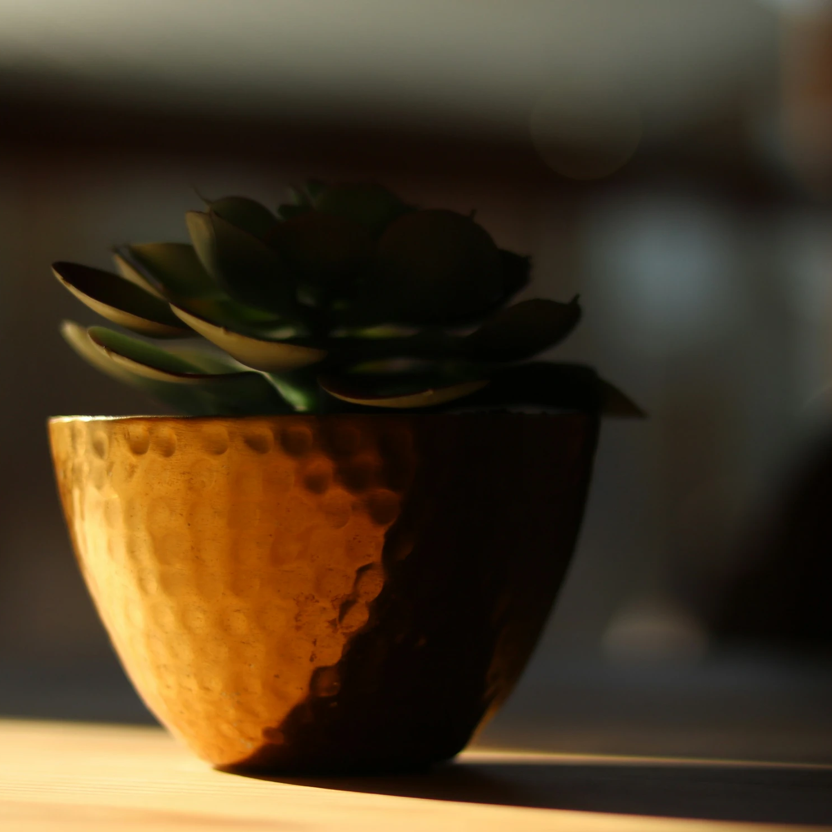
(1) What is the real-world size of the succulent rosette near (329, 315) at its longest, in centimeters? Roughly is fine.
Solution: Roughly 9 cm
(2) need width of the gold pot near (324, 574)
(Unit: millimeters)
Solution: Roughly 81 mm
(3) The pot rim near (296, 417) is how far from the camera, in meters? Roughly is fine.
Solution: Roughly 0.28 m
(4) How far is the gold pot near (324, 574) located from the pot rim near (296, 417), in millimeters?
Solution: Roughly 27 mm
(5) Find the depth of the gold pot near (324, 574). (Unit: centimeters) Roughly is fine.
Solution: Roughly 28 cm
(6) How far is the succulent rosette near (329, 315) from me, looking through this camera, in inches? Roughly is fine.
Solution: Roughly 12 in
